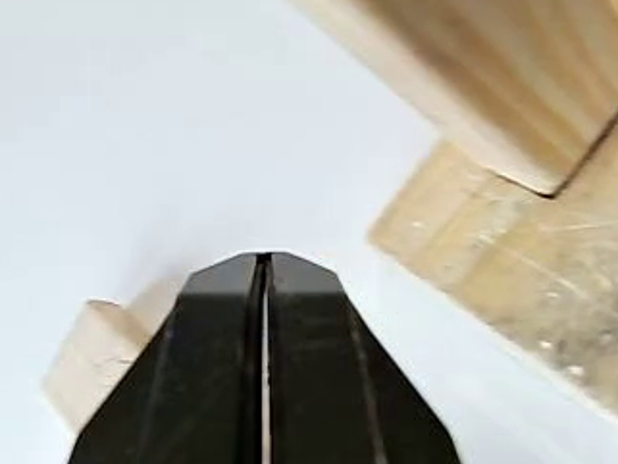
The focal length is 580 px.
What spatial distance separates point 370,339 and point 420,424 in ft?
0.039

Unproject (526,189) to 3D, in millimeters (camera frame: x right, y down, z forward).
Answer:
(53, -10, 148)

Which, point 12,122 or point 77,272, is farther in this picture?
point 12,122

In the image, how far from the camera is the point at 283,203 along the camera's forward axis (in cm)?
18.9

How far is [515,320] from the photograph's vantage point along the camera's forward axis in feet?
0.467

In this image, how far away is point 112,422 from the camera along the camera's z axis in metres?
0.060

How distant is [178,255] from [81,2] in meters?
0.170

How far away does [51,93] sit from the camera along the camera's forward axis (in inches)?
10.74

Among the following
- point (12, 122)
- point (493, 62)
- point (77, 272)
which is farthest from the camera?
point (12, 122)

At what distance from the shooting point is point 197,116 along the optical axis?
22.3cm

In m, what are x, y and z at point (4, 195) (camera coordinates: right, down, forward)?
(-0.141, -0.017, 0.259)

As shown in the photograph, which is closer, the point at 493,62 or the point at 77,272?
the point at 493,62

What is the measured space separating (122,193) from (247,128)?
5.9 centimetres

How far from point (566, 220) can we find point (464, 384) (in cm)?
4.6

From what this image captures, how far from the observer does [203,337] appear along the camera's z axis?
0.070 m

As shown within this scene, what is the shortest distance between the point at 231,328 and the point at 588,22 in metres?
0.095

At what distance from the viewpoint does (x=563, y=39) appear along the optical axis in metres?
0.116

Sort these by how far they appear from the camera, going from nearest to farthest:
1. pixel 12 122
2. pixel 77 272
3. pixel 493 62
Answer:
pixel 493 62, pixel 77 272, pixel 12 122

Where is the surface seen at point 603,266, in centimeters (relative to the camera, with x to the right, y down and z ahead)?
(6.5, 0.8, 13.7)

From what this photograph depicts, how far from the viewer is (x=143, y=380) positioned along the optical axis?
64 mm

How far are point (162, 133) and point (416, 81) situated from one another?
14.6 cm

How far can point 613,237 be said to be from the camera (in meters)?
0.138
